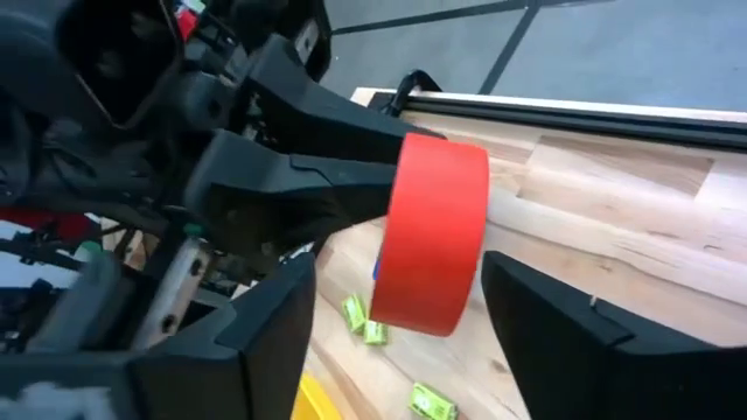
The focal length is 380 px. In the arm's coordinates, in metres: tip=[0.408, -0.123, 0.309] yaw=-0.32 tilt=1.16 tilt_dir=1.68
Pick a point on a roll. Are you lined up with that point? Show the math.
Roll: at (434, 233)
Going straight down, the gripper lands at: (408, 273)
Offset right in the picture: about 0.012 m
Offset up in the picture: about 0.007 m
Picture right, in the arm's axes = (cos(yaw), sin(yaw)) = (cos(-0.32), sin(-0.32)) = (0.949, -0.315)
Picture up, in the arm's axes = (-sin(yaw), cos(yaw)) = (0.315, 0.949)
Move = offset right * picture right + offset up * picture up = 0.012 * (0.949, -0.315) + 0.007 * (0.315, 0.949) = (0.014, 0.003) m
Target = tip + move = (0.408, -0.123) + (0.014, 0.003) = (0.422, -0.120) m
Distance to move = sqrt(0.014^2 + 0.003^2) = 0.014 m
Lined up (within 0.02 m)? 0.014 < 0.02, so yes
